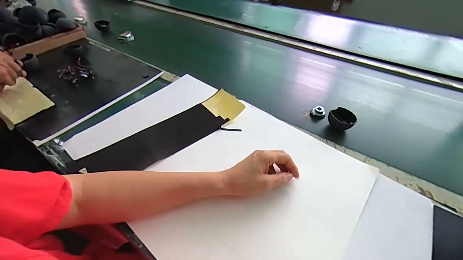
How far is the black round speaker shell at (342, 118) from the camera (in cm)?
50.3
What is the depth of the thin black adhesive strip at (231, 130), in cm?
49.5
